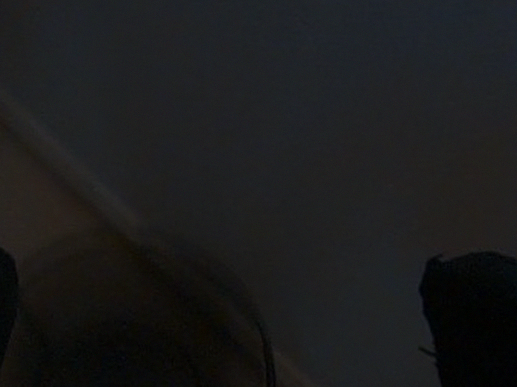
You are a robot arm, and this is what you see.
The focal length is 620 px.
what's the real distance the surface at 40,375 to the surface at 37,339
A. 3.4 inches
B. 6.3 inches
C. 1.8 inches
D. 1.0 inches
C

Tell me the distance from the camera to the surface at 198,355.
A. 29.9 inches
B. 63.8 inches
A

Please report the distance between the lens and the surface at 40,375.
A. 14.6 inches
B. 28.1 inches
B

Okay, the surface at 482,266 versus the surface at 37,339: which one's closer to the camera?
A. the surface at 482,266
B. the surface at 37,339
A

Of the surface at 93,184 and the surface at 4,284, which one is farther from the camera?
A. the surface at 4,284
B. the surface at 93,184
B

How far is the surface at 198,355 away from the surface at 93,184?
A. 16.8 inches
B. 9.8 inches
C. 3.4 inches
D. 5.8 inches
B

